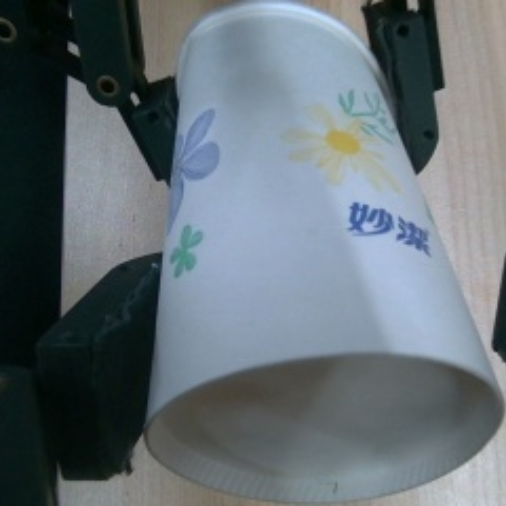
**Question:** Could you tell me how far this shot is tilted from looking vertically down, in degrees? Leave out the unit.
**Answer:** 9

